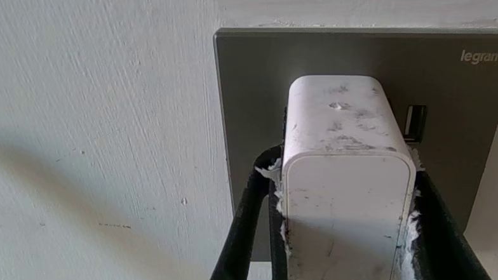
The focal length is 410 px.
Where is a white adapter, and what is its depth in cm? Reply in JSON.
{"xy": [348, 165], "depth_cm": 9.4}
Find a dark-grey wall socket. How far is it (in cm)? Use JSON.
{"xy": [436, 68], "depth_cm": 12.5}
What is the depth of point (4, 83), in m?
0.14
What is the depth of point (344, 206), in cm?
9.9
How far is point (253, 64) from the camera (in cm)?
12.6
